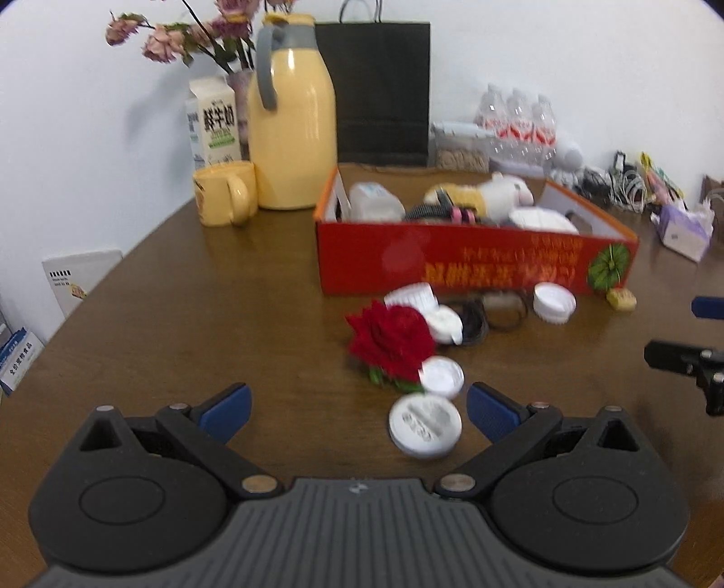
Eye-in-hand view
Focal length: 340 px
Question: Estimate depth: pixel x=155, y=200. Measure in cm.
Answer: ~71.1 centimeters

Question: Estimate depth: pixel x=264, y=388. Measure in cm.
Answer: ~20.8 centimeters

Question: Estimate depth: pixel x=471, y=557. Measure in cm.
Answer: ~3.9 centimeters

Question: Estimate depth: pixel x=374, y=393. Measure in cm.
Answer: ~20.4 centimeters

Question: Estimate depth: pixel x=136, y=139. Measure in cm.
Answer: ~61.9 centimeters

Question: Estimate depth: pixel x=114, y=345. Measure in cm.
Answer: ~23.6 centimeters

